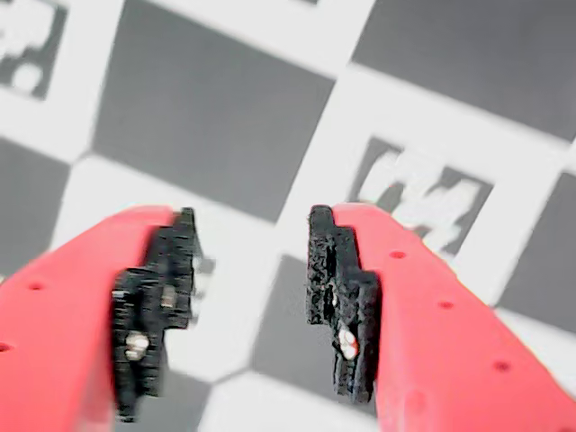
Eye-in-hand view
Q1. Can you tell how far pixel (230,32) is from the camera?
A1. about 290 millimeters

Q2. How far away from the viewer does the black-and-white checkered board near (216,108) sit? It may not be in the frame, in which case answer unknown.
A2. about 303 millimeters

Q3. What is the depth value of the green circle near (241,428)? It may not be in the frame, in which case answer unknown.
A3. unknown

